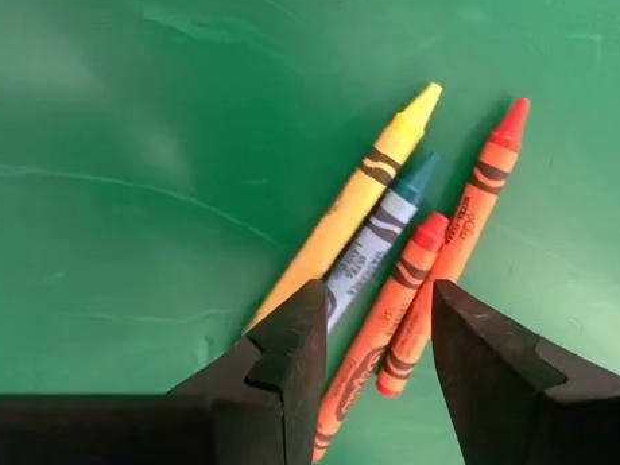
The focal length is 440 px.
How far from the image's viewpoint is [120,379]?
5.16 inches

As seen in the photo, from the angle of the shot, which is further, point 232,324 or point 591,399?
point 232,324

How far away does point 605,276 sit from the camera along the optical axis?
13.3cm

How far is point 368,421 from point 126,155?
0.110 m

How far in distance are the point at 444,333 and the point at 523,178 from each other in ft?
0.177

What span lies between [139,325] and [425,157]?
90mm

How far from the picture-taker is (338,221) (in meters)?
0.113

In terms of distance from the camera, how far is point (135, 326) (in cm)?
12.5

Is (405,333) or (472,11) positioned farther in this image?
(405,333)

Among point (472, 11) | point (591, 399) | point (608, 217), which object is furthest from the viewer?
point (608, 217)

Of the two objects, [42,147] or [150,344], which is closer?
[42,147]

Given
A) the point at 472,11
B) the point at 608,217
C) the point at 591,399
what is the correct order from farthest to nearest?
the point at 608,217 > the point at 472,11 > the point at 591,399

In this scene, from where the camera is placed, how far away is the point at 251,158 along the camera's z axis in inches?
4.35

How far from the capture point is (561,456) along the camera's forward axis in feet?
0.176

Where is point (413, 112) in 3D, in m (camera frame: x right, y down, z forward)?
(0.025, -0.029, 0.105)

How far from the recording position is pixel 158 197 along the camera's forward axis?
0.368ft

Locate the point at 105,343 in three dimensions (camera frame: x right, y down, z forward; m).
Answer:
(-0.056, 0.031, 0.126)

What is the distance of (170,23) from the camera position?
98 millimetres

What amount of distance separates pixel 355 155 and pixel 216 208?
38 mm

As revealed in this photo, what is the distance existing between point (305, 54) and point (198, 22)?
0.080ft

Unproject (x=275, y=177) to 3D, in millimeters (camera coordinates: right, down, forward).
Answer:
(-8, -14, 113)

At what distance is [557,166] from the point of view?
11.8cm
